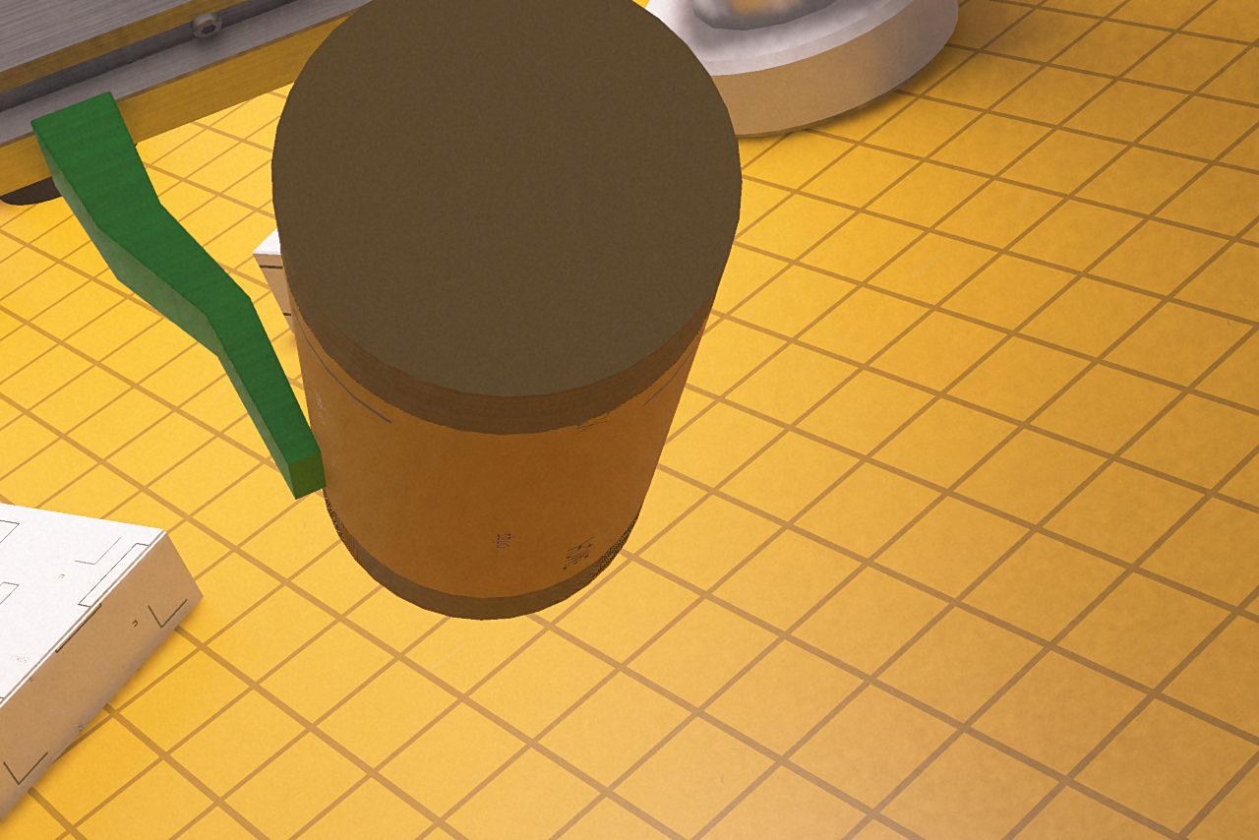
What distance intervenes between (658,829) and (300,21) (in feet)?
0.932

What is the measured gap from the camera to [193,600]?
0.722m

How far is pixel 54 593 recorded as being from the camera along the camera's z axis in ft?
2.297

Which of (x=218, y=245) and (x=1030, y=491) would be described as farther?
(x=218, y=245)

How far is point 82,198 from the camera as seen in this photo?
0.337 metres

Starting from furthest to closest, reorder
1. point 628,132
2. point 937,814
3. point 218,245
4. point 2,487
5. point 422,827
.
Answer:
1. point 218,245
2. point 2,487
3. point 422,827
4. point 937,814
5. point 628,132

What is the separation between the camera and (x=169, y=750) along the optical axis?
0.665 metres

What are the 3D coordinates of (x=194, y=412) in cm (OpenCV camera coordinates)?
(-16.6, -0.3, 82.6)

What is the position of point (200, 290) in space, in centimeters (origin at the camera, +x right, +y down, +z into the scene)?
(-6.6, -2.0, 33.6)

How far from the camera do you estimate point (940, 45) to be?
855mm

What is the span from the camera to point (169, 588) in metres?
0.713

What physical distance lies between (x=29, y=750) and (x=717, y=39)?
1.251ft

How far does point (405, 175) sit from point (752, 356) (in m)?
0.477

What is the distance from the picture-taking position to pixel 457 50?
0.267 meters

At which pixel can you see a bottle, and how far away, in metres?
(499,282), 0.259 metres

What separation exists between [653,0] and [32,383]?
301mm

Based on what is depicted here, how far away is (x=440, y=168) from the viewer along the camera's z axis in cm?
26.2

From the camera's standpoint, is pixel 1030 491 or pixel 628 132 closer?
pixel 628 132
